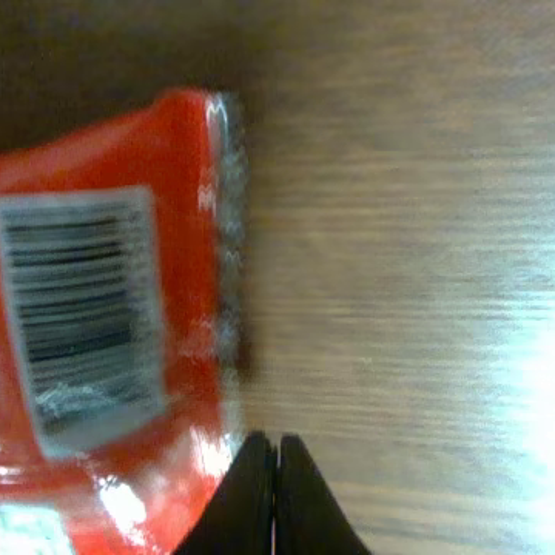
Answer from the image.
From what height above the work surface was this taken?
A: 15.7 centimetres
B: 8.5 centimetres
B
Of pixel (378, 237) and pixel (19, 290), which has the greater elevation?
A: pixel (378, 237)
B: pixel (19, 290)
B
